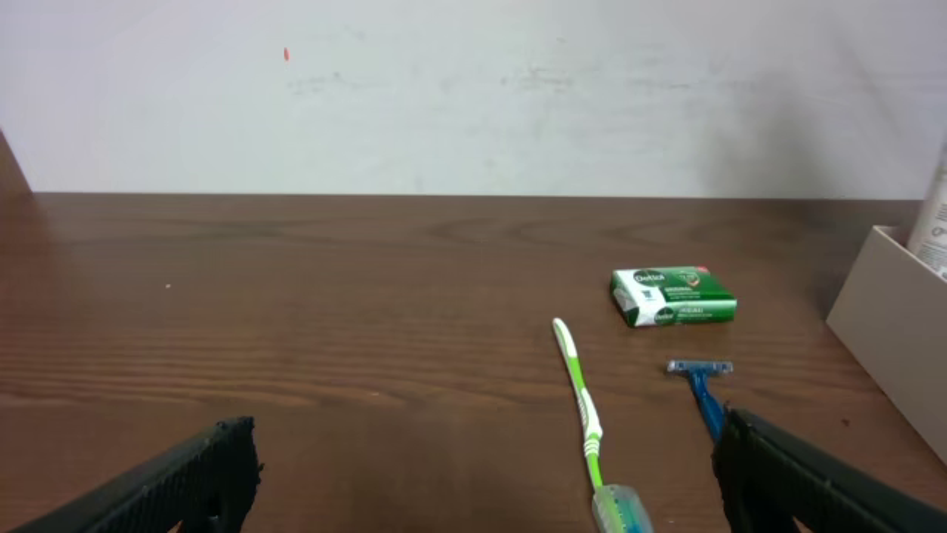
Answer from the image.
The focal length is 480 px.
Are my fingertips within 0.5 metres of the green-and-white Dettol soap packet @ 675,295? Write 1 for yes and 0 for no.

1

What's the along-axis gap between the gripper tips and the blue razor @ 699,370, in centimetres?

20.2 centimetres

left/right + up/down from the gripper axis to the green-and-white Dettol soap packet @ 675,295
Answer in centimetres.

15.9 centimetres right and 11.8 centimetres down

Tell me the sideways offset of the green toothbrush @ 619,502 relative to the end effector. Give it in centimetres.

7.5 centimetres right

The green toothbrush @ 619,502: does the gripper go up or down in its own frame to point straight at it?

Down

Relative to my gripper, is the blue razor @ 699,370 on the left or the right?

Right

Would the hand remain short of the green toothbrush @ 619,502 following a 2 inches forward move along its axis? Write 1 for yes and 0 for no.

1

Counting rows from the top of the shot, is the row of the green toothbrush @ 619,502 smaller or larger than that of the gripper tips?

Larger

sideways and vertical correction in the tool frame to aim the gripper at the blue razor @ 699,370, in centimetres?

15.7 centimetres right and 14.2 centimetres down

